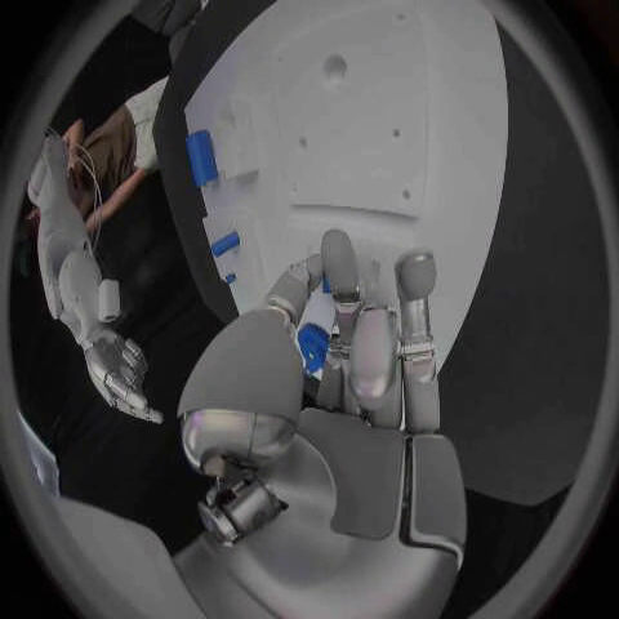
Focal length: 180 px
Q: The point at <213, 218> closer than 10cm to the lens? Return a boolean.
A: false
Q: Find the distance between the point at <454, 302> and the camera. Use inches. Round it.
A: 4in
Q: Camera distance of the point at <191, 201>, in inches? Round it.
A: 12in
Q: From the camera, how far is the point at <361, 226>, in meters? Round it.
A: 0.12m
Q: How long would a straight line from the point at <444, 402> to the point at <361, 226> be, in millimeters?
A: 186mm
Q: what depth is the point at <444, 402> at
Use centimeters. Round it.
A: 16cm
